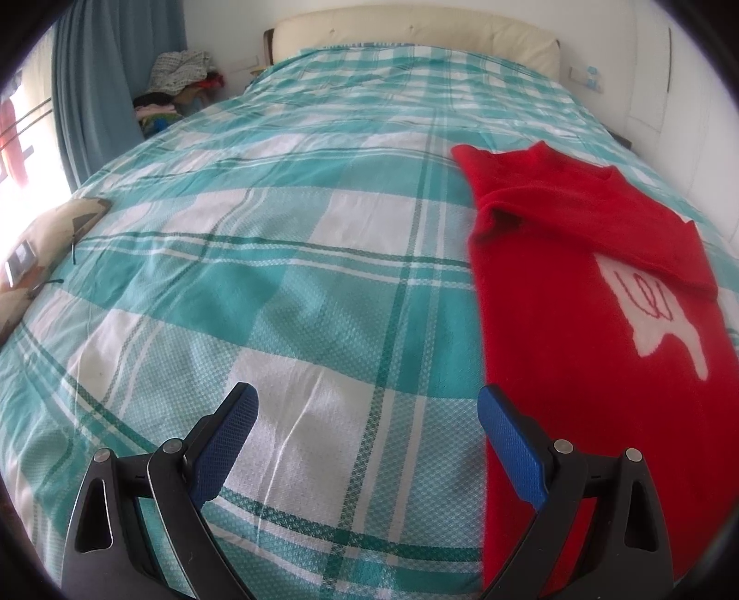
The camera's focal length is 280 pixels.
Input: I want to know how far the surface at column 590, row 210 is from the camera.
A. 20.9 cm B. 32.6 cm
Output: A. 20.9 cm
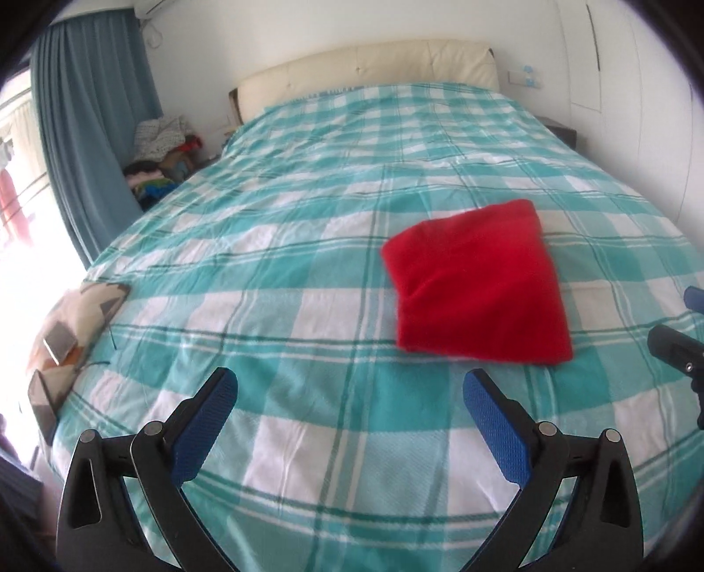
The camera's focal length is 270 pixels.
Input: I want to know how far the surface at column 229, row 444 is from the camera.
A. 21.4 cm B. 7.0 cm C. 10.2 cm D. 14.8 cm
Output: A. 21.4 cm
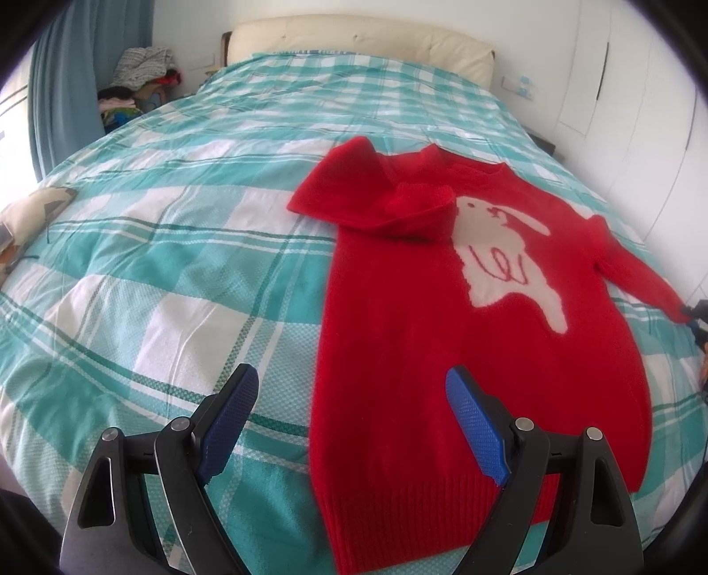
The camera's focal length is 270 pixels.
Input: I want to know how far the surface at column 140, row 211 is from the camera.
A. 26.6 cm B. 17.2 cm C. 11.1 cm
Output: A. 26.6 cm
